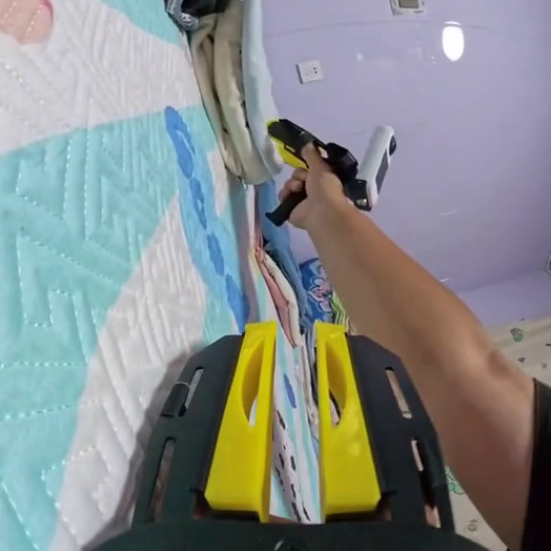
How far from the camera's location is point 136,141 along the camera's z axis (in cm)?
17.6

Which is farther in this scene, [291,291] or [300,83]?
[300,83]

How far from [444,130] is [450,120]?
0.262ft

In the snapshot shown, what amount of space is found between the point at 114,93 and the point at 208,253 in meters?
0.183

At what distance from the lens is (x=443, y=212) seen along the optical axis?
181.5cm

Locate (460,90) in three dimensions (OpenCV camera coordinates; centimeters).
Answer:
(104.9, -115.2, 138.0)

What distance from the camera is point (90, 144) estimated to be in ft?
0.392

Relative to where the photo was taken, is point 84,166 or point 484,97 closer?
point 84,166

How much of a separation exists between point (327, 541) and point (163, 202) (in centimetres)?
21.8

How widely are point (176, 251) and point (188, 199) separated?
0.089 m

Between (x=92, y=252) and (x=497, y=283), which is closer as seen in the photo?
(x=92, y=252)

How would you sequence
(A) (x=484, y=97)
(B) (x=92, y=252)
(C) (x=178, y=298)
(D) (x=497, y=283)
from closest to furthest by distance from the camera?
(B) (x=92, y=252) < (C) (x=178, y=298) < (A) (x=484, y=97) < (D) (x=497, y=283)

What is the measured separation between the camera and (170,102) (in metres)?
0.274

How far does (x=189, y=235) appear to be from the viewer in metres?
0.257

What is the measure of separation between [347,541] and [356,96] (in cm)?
180.0

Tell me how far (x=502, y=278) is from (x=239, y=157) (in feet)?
8.459

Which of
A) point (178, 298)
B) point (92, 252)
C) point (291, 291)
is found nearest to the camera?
point (92, 252)

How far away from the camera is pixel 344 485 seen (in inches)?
2.23

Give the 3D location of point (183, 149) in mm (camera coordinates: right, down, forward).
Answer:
(-97, -134, 295)

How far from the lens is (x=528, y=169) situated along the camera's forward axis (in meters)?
1.598

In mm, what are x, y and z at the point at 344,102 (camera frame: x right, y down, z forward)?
(353, -960, 1467)

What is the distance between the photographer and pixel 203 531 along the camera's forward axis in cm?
4.3

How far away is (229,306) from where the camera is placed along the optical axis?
0.334 metres
